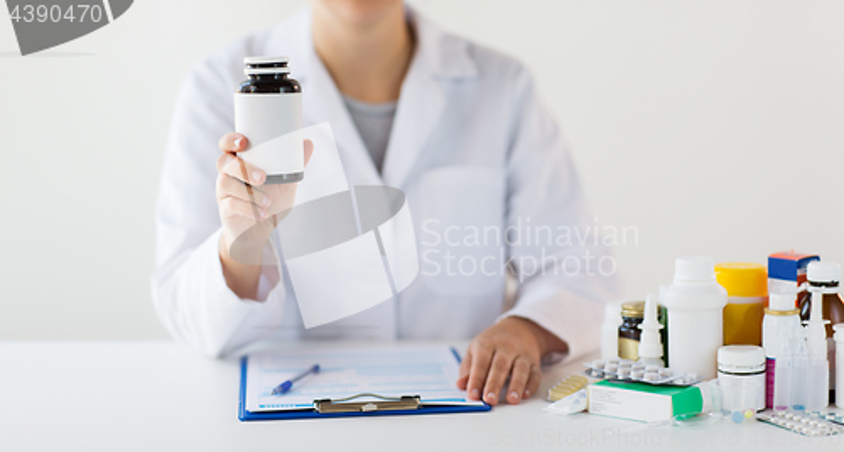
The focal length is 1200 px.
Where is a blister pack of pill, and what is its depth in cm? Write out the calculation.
Position in the image: (638, 373)
Opposite edges: (584, 365), (699, 380)
Span in the image = sqrt((699 - 584)^2 + (380 - 365)^2) = 116 px
True span: about 10.3 cm
Depth = focal length * true span / span in the image = 1200 * 10.3 / 116 = 106.6 cm
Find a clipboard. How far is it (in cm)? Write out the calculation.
Position in the image: (353, 403)
Opposite edges: (238, 403), (492, 407)
Span in the image = sqrt((492 - 238)^2 + (407 - 403)^2) = 254 px
True span: about 22.5 cm
Depth = focal length * true span / span in the image = 1200 * 22.5 / 254 = 106.3 cm
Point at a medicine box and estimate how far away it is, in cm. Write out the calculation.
Position in the image: (643, 400)
Opposite edges: (589, 398), (703, 402)
Span in the image = sqrt((703 - 589)^2 + (402 - 398)^2) = 114 px
True span: about 9.9 cm
Depth = focal length * true span / span in the image = 1200 * 9.9 / 114 = 104.2 cm
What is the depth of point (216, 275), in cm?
124.5
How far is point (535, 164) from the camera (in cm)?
153.4
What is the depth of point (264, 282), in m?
1.310
